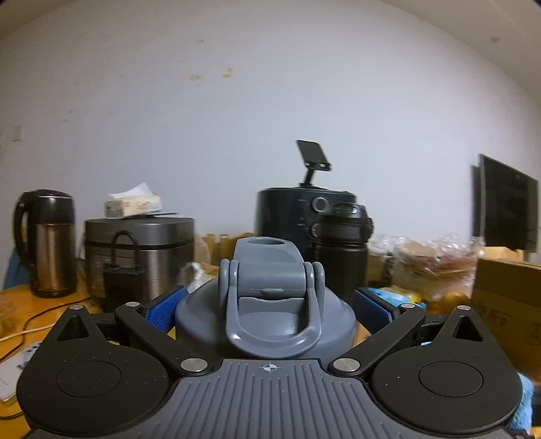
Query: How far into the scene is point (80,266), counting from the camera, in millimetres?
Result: about 587mm
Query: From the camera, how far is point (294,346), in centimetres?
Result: about 7.9cm
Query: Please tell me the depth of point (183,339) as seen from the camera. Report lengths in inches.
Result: about 3.7in
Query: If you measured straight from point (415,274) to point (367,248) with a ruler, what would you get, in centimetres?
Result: about 34.6cm
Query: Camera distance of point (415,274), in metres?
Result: about 0.555m
